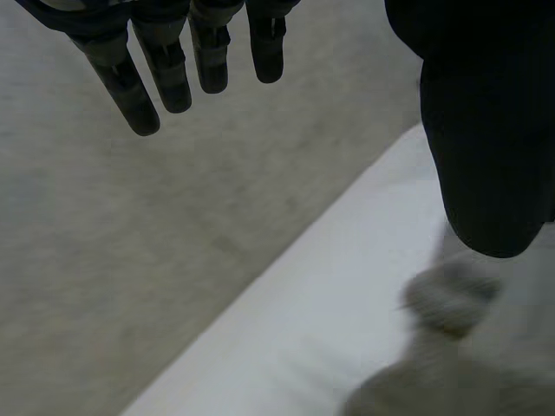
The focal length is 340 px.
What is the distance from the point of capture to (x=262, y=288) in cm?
64.8

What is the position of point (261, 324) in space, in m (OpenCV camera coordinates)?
(-0.026, 0.172, 0.514)

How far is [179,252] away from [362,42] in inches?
29.15

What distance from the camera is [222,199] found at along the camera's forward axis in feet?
2.335

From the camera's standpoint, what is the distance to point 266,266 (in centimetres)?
73.6

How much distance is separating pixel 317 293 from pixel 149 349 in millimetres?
352

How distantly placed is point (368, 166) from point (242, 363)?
61.2 centimetres

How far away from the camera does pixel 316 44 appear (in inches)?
33.96

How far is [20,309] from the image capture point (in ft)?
1.788

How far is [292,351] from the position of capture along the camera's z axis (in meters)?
0.397

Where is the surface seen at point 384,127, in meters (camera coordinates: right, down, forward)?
(0.291, -0.228, 0.932)

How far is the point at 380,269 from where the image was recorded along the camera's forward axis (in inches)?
16.70

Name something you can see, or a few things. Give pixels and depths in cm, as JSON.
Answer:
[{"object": "grey wall", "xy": [131, 260], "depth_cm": 62.3}]

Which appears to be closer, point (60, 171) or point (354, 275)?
point (354, 275)

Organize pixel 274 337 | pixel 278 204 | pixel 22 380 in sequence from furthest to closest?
1. pixel 278 204
2. pixel 22 380
3. pixel 274 337

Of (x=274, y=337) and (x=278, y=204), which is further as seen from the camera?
(x=278, y=204)

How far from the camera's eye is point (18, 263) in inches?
21.68

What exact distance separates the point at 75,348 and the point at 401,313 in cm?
53.9
